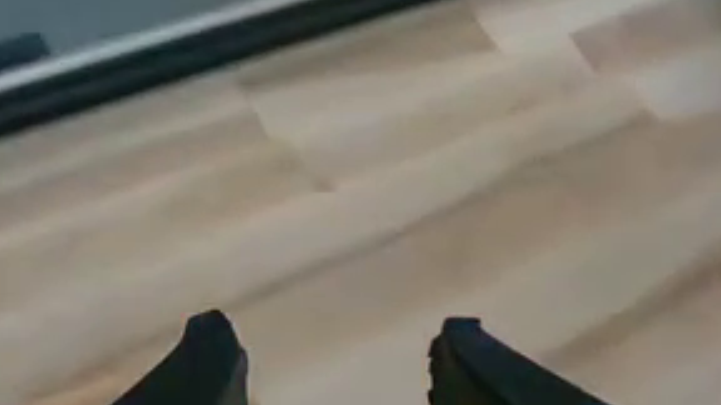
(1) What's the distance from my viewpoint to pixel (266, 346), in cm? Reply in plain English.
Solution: From the lens, pixel (266, 346) is about 40.7 cm away.
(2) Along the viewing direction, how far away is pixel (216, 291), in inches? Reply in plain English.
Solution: Looking through the camera, pixel (216, 291) is about 16.3 in away.
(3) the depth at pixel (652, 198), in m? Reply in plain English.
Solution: Seen from the camera, pixel (652, 198) lies at a depth of 0.514 m.
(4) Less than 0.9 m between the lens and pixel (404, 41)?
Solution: Yes.
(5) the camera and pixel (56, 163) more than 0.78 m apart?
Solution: No.
